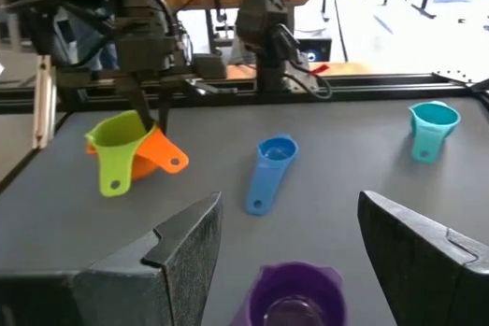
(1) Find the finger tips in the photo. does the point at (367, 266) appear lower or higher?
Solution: The point at (367, 266) is lower in the photo.
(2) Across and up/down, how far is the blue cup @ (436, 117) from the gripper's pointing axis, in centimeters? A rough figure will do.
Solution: The gripper should go 24cm right and 5cm down.
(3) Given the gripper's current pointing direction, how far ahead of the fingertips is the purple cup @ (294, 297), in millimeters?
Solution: About 108mm, forward only.
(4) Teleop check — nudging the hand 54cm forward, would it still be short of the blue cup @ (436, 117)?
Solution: no
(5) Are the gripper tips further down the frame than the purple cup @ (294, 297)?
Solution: No.
